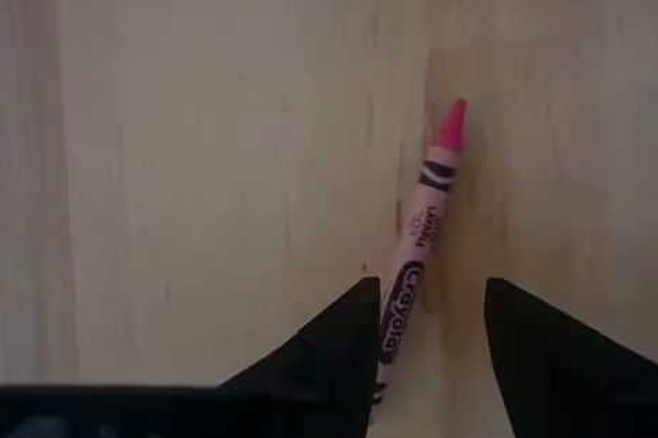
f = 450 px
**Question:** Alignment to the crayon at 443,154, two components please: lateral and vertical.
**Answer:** Move 0.2cm to the right and 3.2cm up.

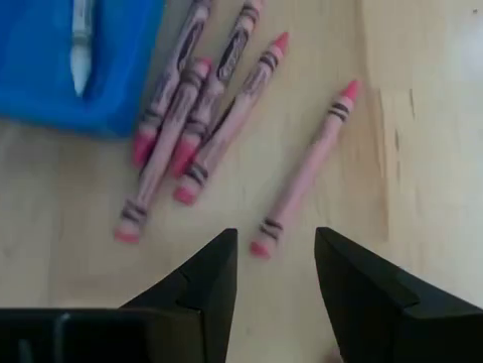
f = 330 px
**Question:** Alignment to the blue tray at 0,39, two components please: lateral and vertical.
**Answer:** Move 11.5cm to the left and 6.4cm up.

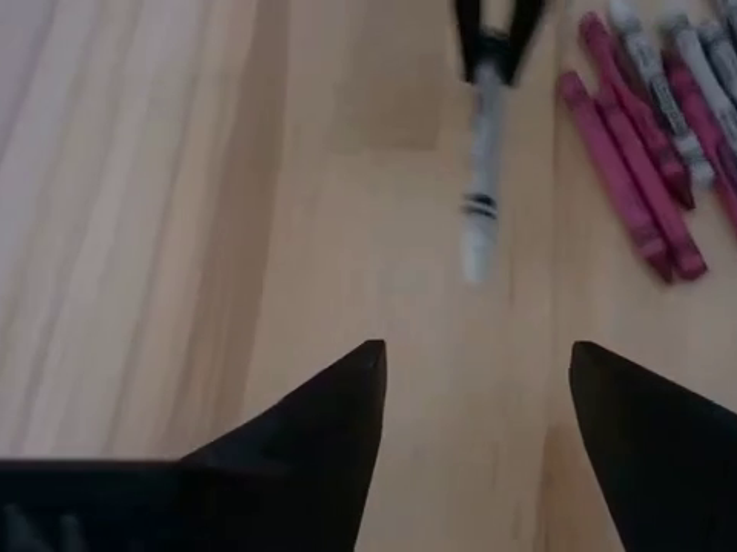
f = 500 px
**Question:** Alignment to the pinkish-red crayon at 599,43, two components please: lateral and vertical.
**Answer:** Move 5.4cm to the right and 7.7cm up.

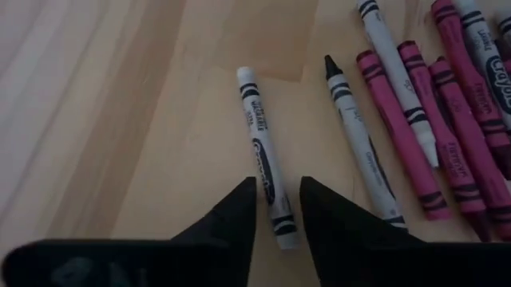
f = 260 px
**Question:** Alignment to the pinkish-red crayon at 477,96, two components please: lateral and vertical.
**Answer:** Move 7.9cm to the right and 3.9cm up.

